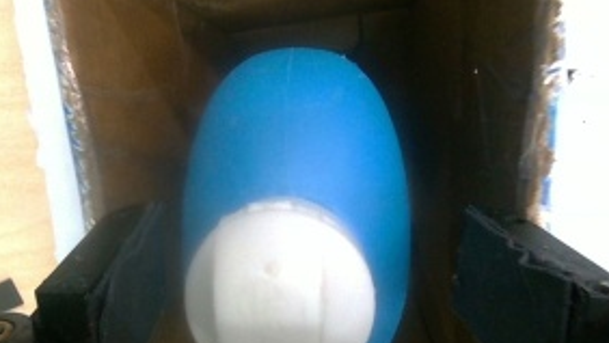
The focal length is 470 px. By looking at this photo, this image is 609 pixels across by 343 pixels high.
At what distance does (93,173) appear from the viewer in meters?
0.11

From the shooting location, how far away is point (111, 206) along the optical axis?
0.11 m

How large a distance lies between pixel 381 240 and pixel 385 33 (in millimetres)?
196

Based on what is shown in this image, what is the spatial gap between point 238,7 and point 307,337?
15.9 cm

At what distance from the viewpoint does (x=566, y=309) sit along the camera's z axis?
0.228 ft

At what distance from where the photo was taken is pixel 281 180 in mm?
74

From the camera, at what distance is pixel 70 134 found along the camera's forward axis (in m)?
0.10

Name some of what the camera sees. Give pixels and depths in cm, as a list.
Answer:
- blue bottle [301,145]: 7.8 cm
- white cap [279,307]: 6.9 cm

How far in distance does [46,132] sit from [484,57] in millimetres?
259

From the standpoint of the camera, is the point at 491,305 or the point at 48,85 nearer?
the point at 491,305

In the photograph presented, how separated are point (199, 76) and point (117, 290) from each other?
127mm

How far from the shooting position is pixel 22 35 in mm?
278

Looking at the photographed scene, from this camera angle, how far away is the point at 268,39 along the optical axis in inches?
10.09

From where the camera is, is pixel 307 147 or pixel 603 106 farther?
pixel 603 106

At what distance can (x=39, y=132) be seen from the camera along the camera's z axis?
283 mm

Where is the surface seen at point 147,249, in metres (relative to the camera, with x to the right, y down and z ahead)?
(-0.029, 0.014, 0.083)

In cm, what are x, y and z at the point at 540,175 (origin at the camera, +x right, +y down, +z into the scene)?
(4.8, 0.1, 10.0)

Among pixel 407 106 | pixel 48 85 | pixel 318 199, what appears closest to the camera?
pixel 318 199
